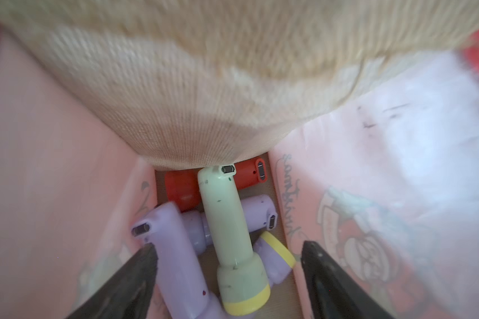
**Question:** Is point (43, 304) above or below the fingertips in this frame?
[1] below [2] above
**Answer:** 1

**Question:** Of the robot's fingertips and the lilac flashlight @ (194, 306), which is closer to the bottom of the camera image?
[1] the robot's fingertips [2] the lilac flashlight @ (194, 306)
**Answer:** 2

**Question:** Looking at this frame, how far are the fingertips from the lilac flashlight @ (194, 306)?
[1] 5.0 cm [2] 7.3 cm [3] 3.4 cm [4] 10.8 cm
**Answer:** 4

